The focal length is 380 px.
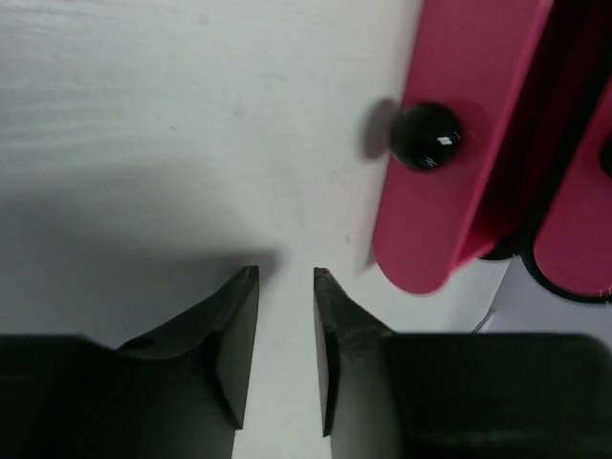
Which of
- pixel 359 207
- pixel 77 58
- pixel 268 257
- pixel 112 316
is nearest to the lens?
pixel 77 58

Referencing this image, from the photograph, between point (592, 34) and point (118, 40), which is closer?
point (118, 40)

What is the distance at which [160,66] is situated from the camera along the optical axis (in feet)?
0.306

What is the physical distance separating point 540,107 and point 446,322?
1.034 ft

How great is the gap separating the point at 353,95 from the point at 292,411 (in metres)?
0.197

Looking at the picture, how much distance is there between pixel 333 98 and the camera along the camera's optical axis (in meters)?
0.145

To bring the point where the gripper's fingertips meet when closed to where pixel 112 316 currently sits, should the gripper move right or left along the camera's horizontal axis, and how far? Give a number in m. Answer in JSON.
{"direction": "left", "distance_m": 0.051}

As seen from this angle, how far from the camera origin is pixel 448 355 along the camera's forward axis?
3.3 centimetres

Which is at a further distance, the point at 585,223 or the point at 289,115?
the point at 585,223

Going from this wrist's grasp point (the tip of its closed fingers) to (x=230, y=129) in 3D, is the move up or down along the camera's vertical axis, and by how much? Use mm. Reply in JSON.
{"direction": "up", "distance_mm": 49}

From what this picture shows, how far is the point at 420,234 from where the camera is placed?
0.653 feet

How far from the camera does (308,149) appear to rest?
0.483 ft

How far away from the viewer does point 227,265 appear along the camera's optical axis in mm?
141

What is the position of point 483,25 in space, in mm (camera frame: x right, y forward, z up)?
(75, 150, 84)

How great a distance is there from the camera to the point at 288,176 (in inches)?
5.71

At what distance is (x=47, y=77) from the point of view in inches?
3.05

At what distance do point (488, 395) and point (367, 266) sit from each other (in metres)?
0.204

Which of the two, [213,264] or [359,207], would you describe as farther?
[359,207]

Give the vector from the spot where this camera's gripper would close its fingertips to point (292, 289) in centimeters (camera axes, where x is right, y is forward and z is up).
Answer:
(0.2, 3.2, -1.0)

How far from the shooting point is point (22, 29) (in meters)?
0.072

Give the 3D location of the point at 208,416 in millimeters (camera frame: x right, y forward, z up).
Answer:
(-18, 74, -36)

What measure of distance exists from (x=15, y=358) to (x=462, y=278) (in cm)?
46.7

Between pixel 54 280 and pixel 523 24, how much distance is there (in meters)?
0.179

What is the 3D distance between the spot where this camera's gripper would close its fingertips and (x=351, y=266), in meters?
0.077

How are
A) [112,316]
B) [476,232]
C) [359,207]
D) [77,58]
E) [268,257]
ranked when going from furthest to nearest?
[476,232] → [359,207] → [268,257] → [112,316] → [77,58]

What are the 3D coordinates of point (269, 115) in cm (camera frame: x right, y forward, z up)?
(-1.0, 12.5, 3.9)

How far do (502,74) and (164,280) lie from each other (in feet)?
0.498
